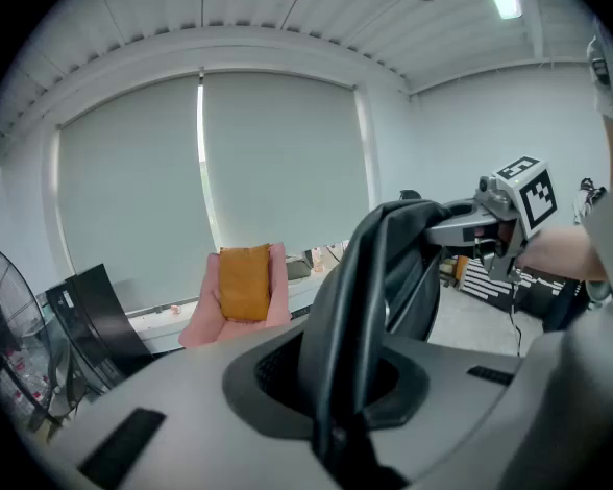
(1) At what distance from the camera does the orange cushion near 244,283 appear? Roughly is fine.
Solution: 103 centimeters.
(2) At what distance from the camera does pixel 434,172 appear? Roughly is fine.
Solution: 175 centimeters.
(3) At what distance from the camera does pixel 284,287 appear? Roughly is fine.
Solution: 103 centimeters.
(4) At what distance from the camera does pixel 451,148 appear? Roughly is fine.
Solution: 139 centimeters.
